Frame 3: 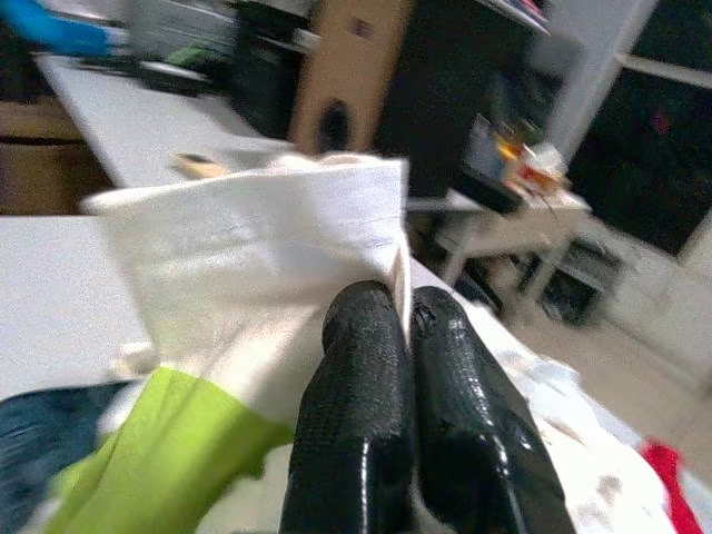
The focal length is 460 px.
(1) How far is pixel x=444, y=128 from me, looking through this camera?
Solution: 0.868 m.
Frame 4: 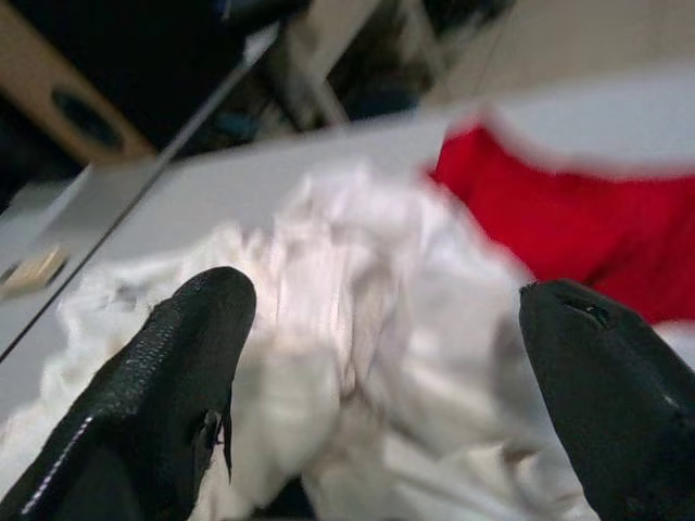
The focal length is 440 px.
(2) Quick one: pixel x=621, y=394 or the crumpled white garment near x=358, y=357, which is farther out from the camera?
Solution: The crumpled white garment near x=358, y=357.
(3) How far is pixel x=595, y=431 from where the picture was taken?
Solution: 0.073 m.
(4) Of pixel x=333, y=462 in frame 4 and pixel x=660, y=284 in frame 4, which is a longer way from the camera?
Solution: Pixel x=660, y=284 in frame 4.
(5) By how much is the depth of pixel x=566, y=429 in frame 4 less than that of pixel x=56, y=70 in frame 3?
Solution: 0.854 m.
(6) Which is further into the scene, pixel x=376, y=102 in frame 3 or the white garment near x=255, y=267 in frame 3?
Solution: Pixel x=376, y=102 in frame 3.
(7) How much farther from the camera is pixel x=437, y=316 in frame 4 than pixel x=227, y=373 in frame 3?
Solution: 0.033 m.
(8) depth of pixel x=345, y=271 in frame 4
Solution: 0.156 m.
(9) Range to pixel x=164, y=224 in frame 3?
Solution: 0.094 m.
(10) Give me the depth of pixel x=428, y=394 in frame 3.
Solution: 0.065 m.
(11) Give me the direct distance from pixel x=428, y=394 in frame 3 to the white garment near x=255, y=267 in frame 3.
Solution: 0.051 m.
